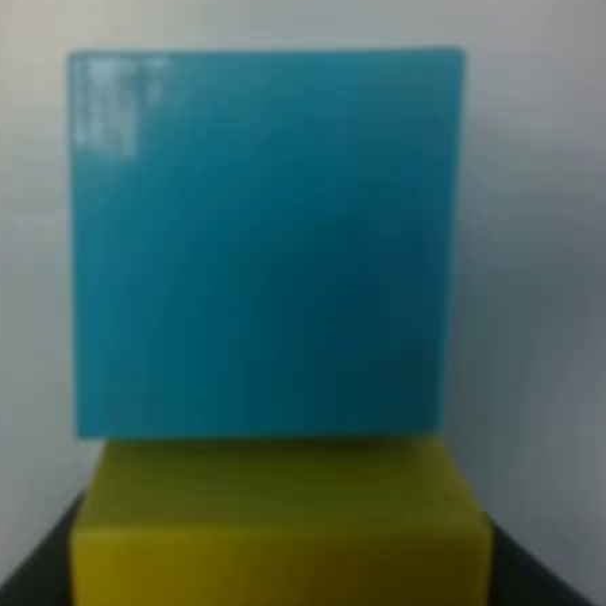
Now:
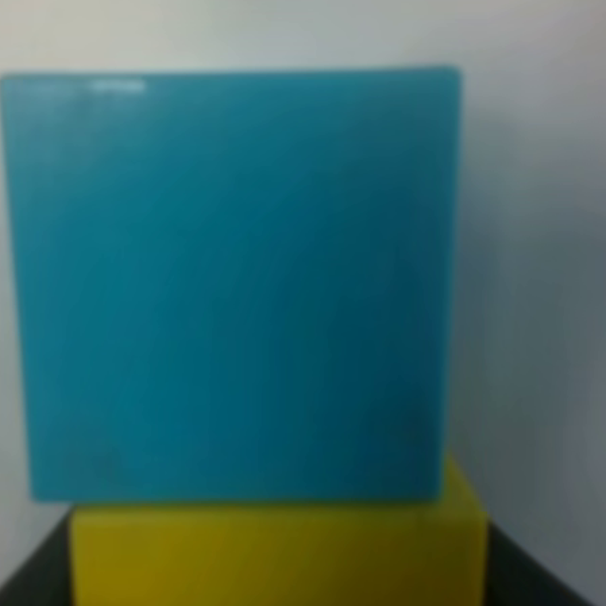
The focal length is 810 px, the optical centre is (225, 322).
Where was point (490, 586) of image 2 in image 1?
on the gripper
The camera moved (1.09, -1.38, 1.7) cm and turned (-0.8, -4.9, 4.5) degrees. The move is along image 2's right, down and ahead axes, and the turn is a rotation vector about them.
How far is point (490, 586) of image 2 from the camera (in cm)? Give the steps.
Same point in image 1: it moves with the camera, so can't triangulate
Depth ≈ 11.4 cm
